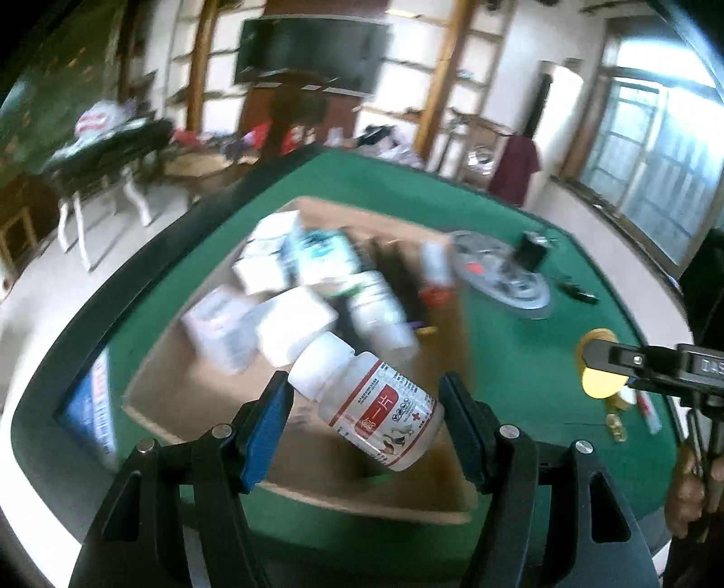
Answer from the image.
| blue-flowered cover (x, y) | Not in view |
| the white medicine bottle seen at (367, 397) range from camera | 3.7 in |
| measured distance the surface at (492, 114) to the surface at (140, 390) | 95.5 in |
